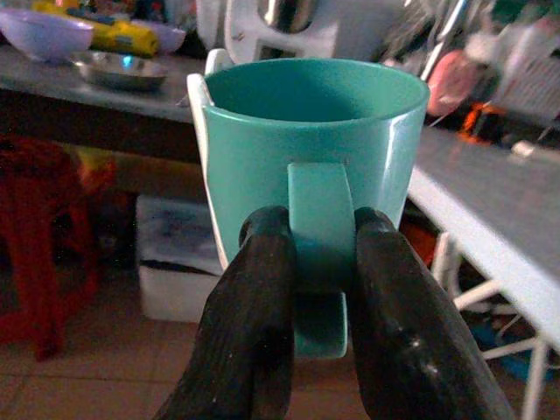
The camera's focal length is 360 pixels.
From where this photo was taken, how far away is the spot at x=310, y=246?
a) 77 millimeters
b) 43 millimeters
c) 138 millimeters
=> a) 77 millimeters
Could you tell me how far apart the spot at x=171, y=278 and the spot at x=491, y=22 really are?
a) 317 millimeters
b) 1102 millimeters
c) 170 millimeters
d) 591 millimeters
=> b) 1102 millimeters
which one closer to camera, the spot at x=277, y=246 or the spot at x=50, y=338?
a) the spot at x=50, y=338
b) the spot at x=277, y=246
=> b) the spot at x=277, y=246
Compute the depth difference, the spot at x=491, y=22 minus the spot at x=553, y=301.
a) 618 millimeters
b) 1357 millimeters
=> a) 618 millimeters
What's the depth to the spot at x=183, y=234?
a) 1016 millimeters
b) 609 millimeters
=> a) 1016 millimeters
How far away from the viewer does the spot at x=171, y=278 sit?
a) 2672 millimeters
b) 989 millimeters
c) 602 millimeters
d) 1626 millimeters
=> b) 989 millimeters
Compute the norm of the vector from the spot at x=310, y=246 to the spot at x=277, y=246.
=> 8 millimeters
